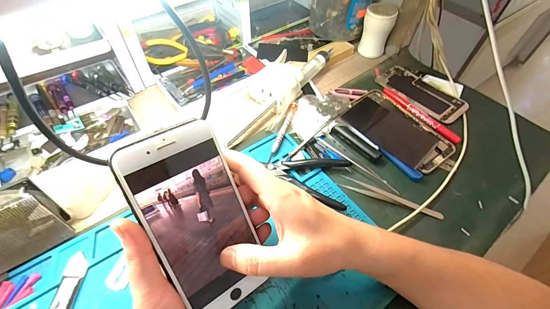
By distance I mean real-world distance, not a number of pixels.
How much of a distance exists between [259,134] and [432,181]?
246mm

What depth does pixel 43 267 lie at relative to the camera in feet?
0.954

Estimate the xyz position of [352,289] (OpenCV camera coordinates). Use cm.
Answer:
(7.9, 13.8, 28.6)

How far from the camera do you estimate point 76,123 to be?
41.3 centimetres

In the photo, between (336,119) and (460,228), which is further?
(336,119)

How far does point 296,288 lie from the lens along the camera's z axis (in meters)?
0.287

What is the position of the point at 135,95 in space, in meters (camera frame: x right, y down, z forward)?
(-0.232, -0.098, 0.463)

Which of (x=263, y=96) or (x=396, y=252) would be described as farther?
(x=263, y=96)

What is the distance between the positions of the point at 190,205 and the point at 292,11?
1.908 feet

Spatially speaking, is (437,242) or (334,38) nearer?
(437,242)

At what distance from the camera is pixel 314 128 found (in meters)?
0.409

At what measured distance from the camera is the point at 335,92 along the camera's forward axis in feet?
1.522

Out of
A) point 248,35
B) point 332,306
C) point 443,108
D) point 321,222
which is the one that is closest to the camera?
point 321,222

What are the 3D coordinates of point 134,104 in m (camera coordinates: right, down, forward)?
(-0.229, -0.082, 0.452)

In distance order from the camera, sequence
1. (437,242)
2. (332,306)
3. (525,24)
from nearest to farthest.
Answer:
1. (332,306)
2. (437,242)
3. (525,24)

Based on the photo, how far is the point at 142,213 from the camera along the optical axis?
0.653ft

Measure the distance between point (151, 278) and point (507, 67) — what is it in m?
2.522

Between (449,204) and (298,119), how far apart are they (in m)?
0.229

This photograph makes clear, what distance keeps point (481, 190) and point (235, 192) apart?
1.068 ft

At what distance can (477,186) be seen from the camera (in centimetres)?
36.5

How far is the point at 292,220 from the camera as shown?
216 millimetres

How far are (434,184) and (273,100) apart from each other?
9.85 inches

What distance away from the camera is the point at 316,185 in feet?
1.192
